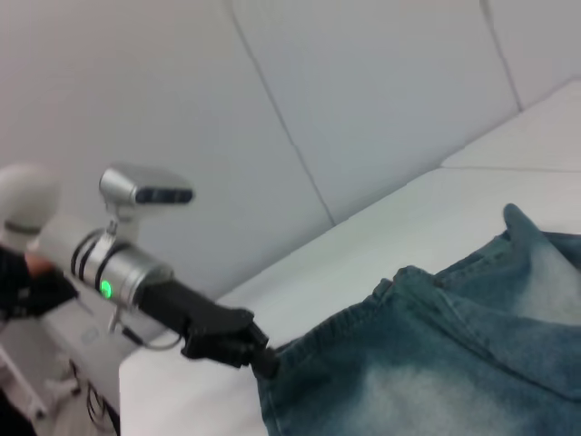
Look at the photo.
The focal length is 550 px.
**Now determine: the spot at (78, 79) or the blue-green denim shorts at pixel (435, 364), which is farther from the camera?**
spot at (78, 79)

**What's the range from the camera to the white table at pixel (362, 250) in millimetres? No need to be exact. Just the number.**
744

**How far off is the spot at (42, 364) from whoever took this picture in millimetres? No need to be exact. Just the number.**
2876

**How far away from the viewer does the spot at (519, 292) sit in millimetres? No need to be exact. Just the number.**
470

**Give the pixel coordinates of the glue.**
Glue not visible

